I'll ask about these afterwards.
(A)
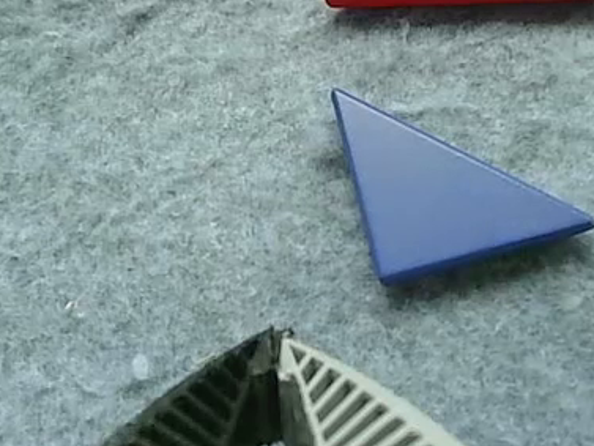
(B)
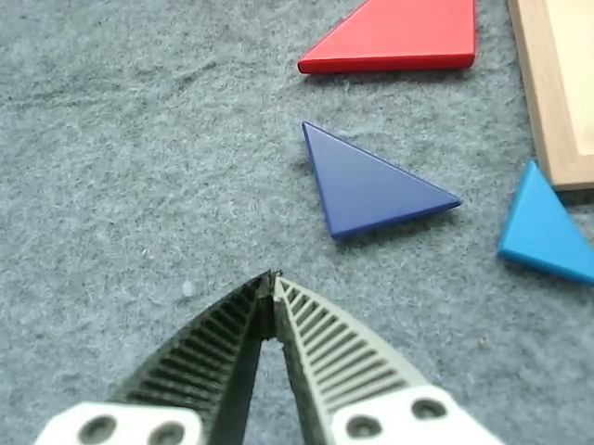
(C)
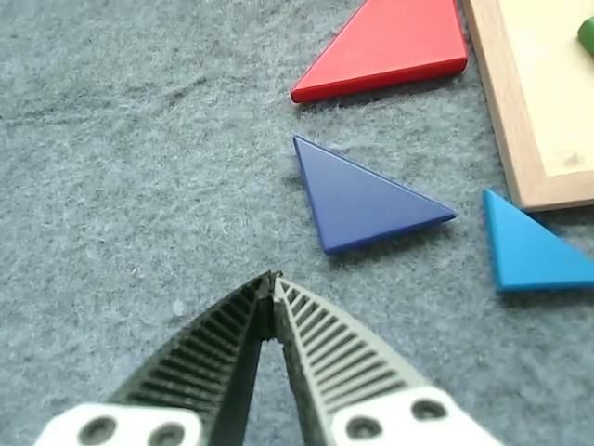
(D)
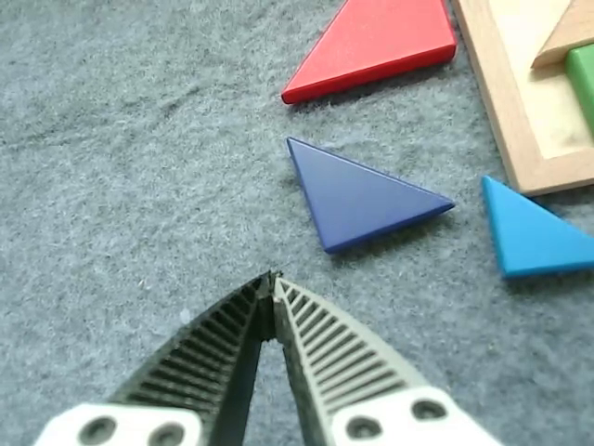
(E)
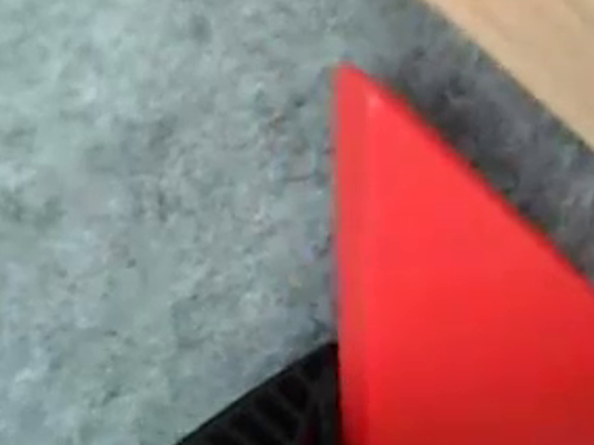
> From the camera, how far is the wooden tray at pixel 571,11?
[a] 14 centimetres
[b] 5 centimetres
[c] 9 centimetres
c
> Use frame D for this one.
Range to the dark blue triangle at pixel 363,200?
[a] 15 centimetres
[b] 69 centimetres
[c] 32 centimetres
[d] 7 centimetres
a
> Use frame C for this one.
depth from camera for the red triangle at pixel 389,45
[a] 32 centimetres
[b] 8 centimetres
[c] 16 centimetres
c
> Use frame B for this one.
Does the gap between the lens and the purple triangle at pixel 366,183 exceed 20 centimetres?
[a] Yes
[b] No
b
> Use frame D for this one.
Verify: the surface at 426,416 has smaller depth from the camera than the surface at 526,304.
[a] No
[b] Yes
b
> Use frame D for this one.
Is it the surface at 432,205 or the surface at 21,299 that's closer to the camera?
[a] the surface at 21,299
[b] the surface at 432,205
b
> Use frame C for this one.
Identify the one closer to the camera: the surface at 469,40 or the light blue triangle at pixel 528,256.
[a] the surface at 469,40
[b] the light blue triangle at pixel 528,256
b
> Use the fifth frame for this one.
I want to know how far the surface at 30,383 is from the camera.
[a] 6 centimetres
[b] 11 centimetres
b
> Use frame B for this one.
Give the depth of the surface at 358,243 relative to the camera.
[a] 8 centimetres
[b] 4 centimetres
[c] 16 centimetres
c
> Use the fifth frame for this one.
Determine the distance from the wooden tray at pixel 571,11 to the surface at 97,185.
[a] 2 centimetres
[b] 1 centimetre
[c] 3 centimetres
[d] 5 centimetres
d
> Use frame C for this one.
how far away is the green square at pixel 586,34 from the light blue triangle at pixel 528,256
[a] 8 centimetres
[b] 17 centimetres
a
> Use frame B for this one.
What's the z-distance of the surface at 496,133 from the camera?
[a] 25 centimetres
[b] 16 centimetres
b
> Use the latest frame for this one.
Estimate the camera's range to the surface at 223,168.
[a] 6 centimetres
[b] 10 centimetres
b
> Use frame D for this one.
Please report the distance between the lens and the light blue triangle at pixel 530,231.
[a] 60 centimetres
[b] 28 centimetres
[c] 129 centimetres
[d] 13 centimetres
d
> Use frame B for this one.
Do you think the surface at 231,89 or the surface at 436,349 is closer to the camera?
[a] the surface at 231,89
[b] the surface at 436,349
b
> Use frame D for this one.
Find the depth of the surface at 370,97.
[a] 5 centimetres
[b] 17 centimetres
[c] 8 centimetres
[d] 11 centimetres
b
